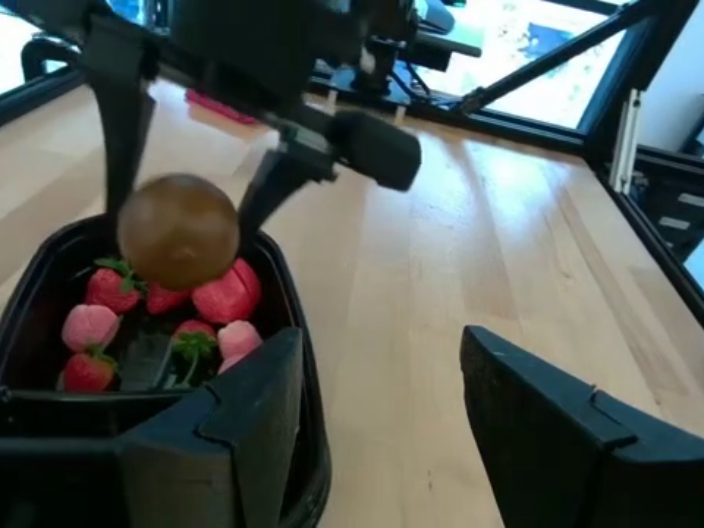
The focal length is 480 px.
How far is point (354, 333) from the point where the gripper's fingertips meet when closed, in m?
0.243

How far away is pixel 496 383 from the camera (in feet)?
0.278

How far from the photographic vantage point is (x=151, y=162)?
0.479m

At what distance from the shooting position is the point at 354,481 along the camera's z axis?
0.257 m

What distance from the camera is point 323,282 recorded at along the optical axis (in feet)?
1.279

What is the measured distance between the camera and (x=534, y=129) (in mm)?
750

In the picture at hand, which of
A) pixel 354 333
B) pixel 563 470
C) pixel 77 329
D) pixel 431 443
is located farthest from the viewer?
pixel 354 333

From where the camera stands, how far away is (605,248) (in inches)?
21.15

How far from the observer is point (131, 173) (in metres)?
0.212

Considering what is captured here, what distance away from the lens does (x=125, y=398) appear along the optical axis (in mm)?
212

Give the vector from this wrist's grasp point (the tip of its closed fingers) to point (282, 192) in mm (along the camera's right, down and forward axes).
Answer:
(-40, -56, 130)

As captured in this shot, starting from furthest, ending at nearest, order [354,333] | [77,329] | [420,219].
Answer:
[420,219]
[354,333]
[77,329]

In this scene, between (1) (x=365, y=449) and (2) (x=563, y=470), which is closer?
(2) (x=563, y=470)

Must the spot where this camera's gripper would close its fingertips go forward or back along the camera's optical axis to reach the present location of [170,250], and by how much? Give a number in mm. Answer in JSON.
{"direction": "forward", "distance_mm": 90}

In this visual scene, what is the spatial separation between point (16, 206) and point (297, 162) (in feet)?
0.963

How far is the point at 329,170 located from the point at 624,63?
632mm

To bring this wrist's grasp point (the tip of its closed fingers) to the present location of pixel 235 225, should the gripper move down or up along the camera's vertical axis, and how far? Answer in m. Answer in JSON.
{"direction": "up", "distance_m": 0.038}

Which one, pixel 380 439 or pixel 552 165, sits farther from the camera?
pixel 552 165

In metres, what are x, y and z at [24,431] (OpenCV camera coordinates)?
(-0.150, 0.077, 0.208)

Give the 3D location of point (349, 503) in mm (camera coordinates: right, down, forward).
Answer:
(-1, 125, 246)

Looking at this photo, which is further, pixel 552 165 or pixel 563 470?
pixel 552 165

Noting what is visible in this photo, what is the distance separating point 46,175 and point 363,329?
0.326m

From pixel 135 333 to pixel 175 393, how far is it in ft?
0.281

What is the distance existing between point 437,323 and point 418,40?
72.6 cm

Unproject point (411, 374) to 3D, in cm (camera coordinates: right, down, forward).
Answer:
(4.1, 7.6, 32.9)

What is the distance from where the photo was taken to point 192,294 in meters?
0.298

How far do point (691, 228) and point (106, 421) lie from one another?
35.38 inches
